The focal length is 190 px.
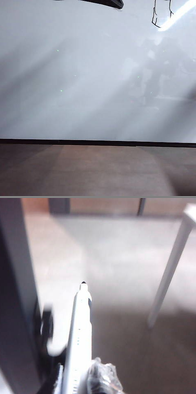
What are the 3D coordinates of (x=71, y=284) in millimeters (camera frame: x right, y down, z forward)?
(-234, -102, 1620)

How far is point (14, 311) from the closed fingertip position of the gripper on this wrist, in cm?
4.4

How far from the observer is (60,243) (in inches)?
83.48

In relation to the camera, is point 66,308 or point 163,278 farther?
point 66,308

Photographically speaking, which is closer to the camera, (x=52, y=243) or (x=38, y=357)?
(x=38, y=357)

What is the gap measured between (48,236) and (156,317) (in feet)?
5.317

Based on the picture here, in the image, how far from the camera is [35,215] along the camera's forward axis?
274.0cm

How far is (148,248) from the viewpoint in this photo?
216.5cm

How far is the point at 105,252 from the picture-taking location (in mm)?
2039

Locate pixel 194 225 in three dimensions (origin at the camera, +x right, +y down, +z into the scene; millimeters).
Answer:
(421, -304, 817)

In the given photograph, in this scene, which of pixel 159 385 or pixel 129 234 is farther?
pixel 129 234

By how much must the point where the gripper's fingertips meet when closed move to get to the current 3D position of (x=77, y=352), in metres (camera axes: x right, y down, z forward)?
(-0.001, -0.003, 0.015)

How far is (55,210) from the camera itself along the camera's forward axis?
2.509 metres

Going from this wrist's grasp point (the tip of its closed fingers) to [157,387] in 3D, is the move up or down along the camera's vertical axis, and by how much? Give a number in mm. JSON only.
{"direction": "down", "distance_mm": 465}

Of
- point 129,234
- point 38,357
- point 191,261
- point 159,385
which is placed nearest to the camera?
point 38,357

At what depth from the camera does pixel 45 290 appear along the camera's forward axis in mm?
1548

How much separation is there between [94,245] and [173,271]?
1279mm

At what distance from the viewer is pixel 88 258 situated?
193.1 centimetres

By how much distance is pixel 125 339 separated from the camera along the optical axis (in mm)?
1250

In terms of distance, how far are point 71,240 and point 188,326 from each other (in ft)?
5.048

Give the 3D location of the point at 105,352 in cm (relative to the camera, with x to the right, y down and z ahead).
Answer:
(4.7, 35.3, 117.1)

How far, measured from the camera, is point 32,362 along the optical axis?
5.04 inches

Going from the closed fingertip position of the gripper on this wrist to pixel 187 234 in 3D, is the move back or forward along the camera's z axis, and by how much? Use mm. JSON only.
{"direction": "forward", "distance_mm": 798}

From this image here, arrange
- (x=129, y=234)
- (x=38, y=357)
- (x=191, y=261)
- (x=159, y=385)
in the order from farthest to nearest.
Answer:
(x=129, y=234) → (x=191, y=261) → (x=159, y=385) → (x=38, y=357)

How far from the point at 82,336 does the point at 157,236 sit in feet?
8.268

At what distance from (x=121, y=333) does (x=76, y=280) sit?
2.160ft

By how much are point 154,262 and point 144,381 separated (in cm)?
125.6
